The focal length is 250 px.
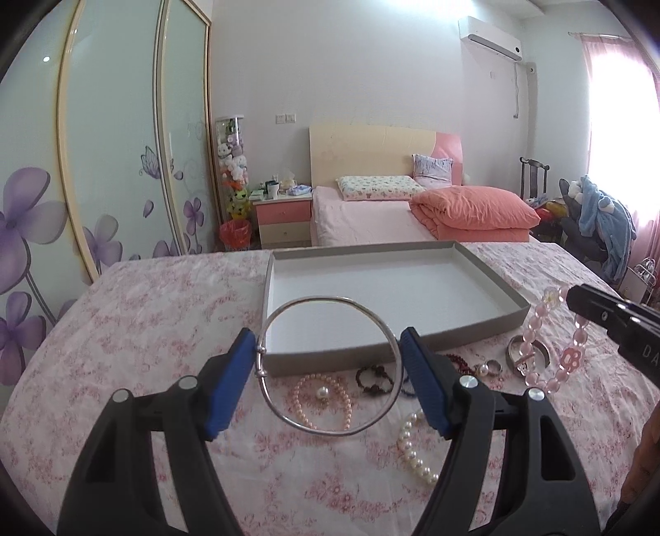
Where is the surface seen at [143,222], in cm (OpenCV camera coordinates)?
(-95.8, -23.9, 104.0)

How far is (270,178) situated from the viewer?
211.7 centimetres

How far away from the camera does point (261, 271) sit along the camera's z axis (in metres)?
0.400

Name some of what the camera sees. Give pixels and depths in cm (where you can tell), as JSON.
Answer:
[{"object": "bangle", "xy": [330, 431]}, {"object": "wardrobe doors", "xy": [116, 165]}, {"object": "pearl strand", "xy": [409, 451]}, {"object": "folded quilt", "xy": [474, 210], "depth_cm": 110.4}, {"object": "tray", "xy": [487, 289], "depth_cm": 32.8}, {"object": "bedspread", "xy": [136, 330], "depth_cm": 26.7}]

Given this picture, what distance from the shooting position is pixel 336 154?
2.010 metres

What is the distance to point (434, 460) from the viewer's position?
0.143 m

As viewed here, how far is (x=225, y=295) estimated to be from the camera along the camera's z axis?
34.4cm

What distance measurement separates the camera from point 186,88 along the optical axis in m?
1.256

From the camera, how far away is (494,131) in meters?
2.019

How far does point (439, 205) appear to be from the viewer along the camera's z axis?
46.58 inches

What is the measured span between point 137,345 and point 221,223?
86.13 inches

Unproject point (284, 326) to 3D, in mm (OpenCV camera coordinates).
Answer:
(-52, 67, 287)

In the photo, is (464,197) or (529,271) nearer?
(529,271)

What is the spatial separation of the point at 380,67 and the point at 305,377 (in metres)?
2.437

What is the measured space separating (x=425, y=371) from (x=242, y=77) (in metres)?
2.411

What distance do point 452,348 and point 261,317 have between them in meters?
0.229

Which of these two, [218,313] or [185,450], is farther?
[218,313]
